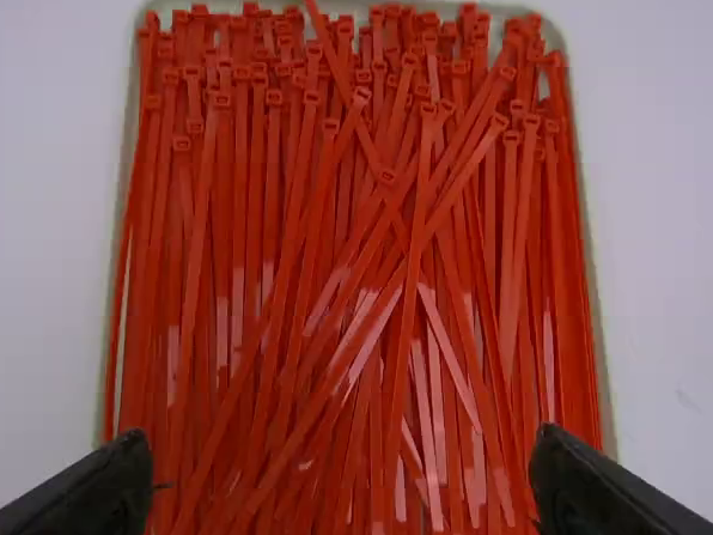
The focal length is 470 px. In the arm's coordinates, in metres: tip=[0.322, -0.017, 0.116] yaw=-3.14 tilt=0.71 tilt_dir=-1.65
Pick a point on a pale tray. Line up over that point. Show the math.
Pale tray: pixel (608, 412)
Spot straight below the gripper: (322, 423)
Offset right in the image ≈ 0.153 m
Offset up in the image ≈ 0.004 m
Image right, in the arm's axes = (cos(yaw), sin(yaw)) = (cos(-3.14), sin(-3.14)) = (-1.000, -0.002)
Image up, in the arm's axes = (-sin(yaw), cos(yaw)) = (0.002, -1.000)
Move = offset right × image right + offset up × image up = 0.153 × (-1.000, -0.002) + 0.004 × (0.002, -1.000) = (-0.153, -0.004) m
Target = tip + move = (0.322, -0.017) + (-0.153, -0.004) = (0.169, -0.021) m
Distance to move = √((-0.153)² + (-0.004)²) = 0.153 m
Lined up already (within 0.02 m)? 0.153 ≥ 0.02, so no
